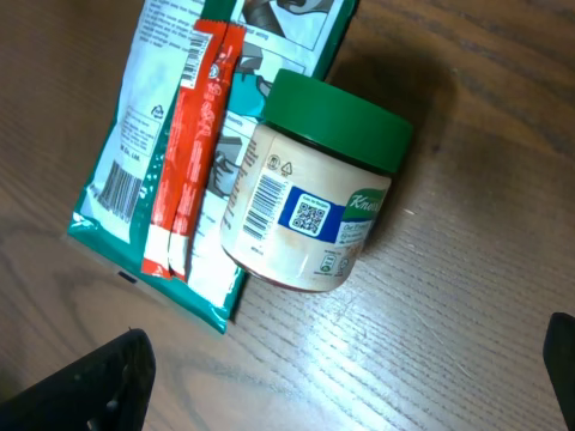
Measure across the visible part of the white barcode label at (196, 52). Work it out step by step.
Actual size ~ 3.2 cm
Edge pixels: (187, 87), (202, 32)
Apparent size = sqrt((202 - 187)**2 + (87 - 32)**2) = 57 px
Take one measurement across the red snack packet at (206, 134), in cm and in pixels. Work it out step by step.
Actual size ~ 14.8 cm
Edge pixels: (174, 273), (233, 25)
Apparent size = sqrt((233 - 174)**2 + (273 - 25)**2) = 255 px
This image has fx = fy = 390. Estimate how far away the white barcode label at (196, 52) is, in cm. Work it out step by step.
Depth = focal length * actual size / apparent size = 390 * 3.2 / 57 = 21.9 cm
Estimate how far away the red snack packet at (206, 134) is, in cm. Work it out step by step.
Depth = focal length * actual size / apparent size = 390 * 14.8 / 255 = 22.6 cm
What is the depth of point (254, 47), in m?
0.209
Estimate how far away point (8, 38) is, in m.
0.297
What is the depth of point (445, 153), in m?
0.195
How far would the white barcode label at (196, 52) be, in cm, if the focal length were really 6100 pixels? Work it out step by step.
Depth = focal length * actual size / apparent size = 6100 * 3.2 / 57 = 342.5 cm
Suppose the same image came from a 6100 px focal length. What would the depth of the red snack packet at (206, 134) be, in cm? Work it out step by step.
Depth = focal length * actual size / apparent size = 6100 * 14.8 / 255 = 354.0 cm
